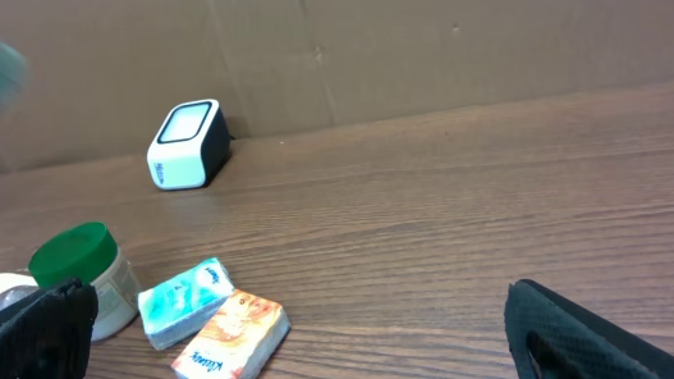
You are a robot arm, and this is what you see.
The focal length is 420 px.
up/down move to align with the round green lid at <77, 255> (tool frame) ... 0.15 m down
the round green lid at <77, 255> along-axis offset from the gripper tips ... 0.20 m
